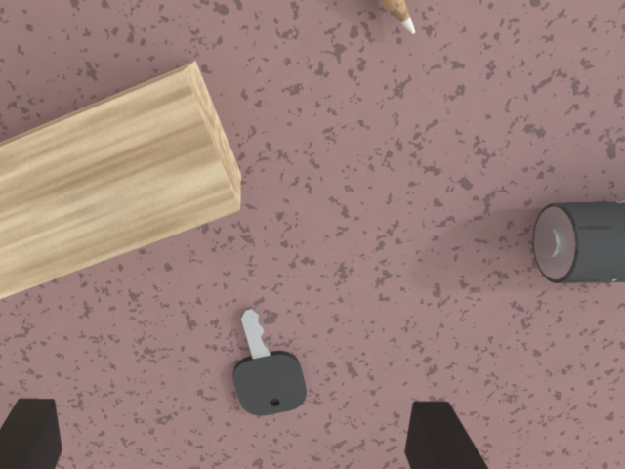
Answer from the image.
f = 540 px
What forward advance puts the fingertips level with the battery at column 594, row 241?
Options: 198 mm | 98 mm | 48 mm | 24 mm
48 mm
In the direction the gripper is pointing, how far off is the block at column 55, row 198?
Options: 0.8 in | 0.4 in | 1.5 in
1.5 in
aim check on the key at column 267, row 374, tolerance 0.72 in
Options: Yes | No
No
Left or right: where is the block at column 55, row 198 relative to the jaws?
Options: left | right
left
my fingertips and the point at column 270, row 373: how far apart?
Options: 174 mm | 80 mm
80 mm
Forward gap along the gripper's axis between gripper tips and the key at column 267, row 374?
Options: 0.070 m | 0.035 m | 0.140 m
0.070 m
